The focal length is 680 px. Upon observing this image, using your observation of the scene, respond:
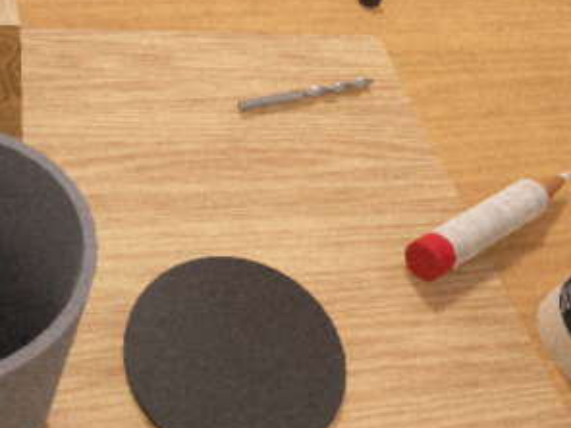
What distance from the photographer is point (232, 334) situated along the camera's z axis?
0.258 m

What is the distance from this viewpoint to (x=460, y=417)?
272mm

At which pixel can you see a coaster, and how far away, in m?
(234,361), 0.252 m

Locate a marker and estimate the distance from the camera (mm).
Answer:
[481,226], 314 mm

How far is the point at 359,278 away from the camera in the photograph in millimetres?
300

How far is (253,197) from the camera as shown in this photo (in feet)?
1.016

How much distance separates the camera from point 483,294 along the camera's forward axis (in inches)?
12.41

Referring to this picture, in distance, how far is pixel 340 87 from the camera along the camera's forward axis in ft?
1.207

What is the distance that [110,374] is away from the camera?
0.776ft
